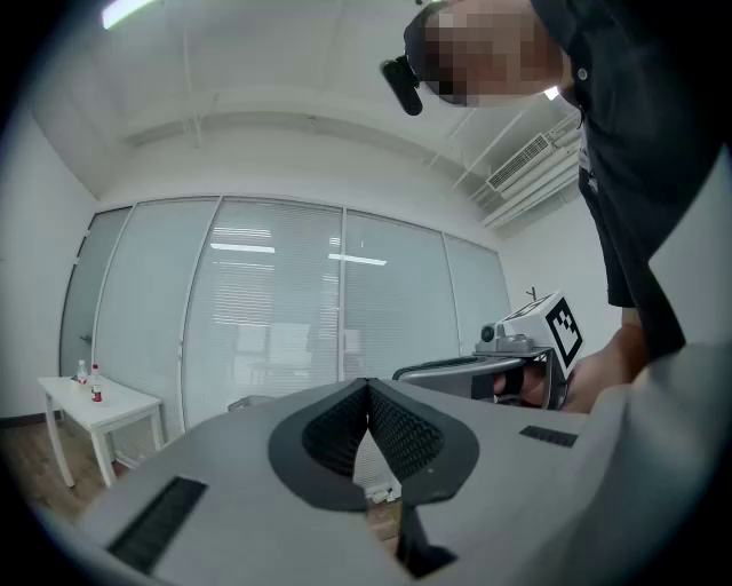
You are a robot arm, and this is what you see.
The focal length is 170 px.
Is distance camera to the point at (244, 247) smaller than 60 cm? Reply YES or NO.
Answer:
NO.
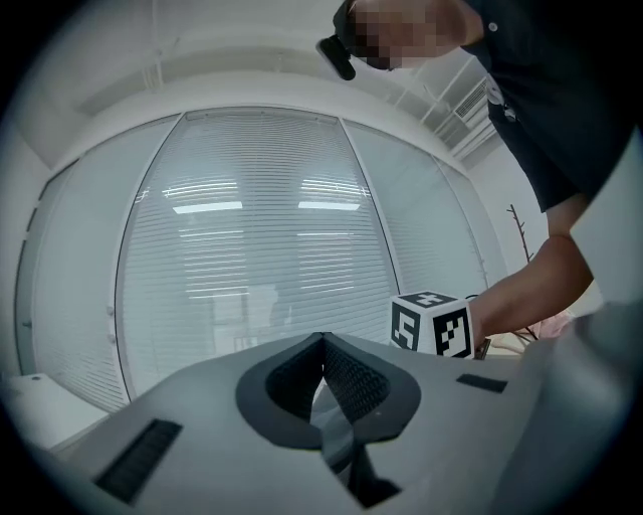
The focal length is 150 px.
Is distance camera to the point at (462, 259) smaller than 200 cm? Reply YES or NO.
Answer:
YES.
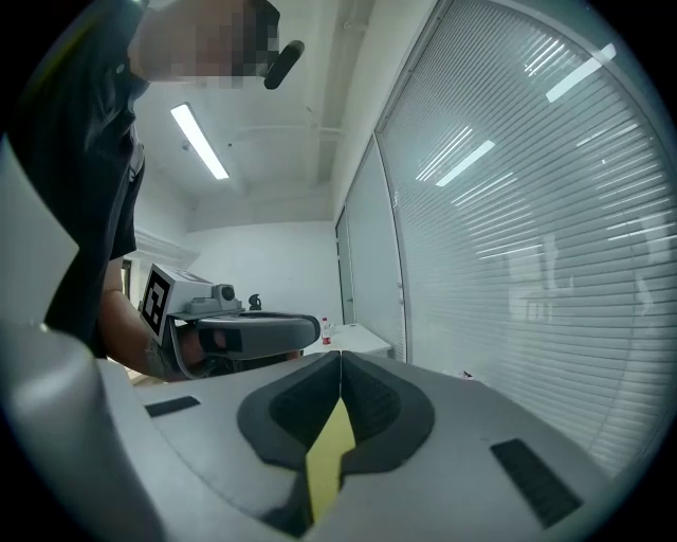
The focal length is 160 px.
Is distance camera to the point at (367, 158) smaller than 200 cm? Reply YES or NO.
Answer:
YES.
